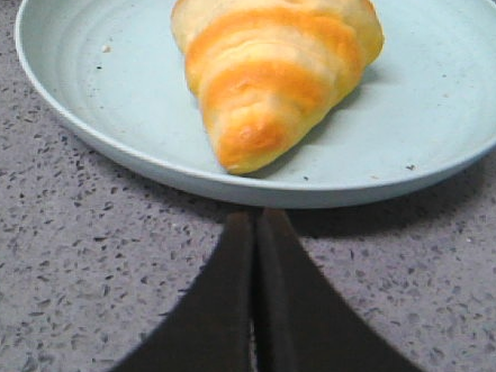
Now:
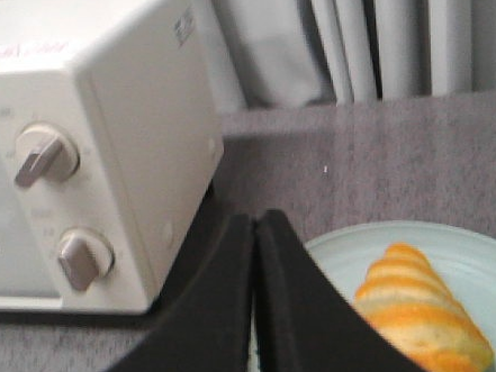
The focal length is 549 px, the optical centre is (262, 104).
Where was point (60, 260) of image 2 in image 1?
out of view
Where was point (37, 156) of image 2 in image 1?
out of view
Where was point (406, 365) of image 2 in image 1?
on the gripper
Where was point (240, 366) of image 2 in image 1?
on the gripper
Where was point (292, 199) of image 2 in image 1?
out of view
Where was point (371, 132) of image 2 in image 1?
out of view
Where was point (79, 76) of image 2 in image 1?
out of view
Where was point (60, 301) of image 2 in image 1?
out of view
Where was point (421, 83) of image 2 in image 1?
out of view
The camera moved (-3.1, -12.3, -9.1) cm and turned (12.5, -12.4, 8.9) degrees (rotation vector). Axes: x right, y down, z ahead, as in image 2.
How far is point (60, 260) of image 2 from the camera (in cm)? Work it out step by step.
In image 1: out of view, so can't triangulate
Estimated depth ≈ 32.6 cm
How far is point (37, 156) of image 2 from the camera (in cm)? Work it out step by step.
In image 1: out of view, so can't triangulate
Estimated depth ≈ 29.9 cm
